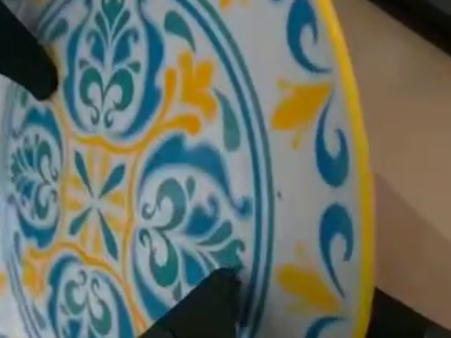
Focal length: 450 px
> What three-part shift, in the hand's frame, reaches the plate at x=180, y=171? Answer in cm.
2.5 to the left, 2.3 up, 1.5 forward
